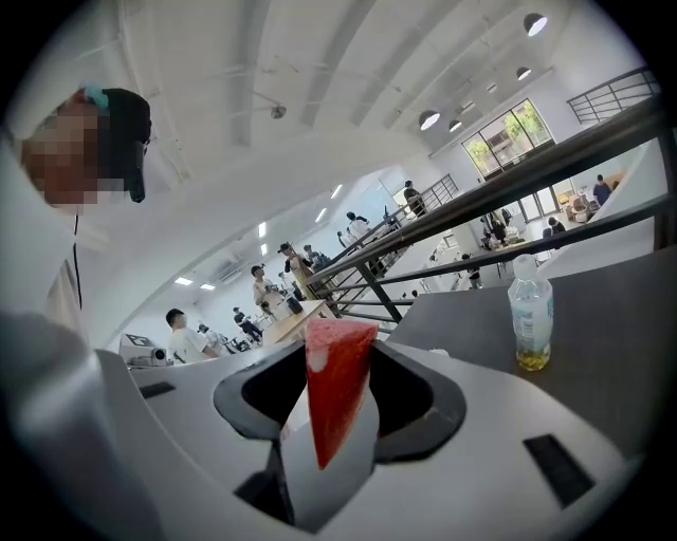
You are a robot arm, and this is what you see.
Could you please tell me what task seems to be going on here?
The gripper seems to be holding or picking up a red wedge that looks like a slice of watermelon.
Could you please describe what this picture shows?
This is a tilted fisheye view from a gripper in a bright, white indoor space with railings and several people in the background, showing a red wedge between the gripper's jaws and a clear bottle on a dark surface to the right.
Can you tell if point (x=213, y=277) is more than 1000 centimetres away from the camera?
no
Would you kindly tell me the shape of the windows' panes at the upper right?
The panes look roughly rectangular, though they appear tilted in this view.
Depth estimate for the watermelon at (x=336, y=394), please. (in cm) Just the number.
8
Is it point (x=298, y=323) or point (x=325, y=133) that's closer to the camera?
point (x=298, y=323)
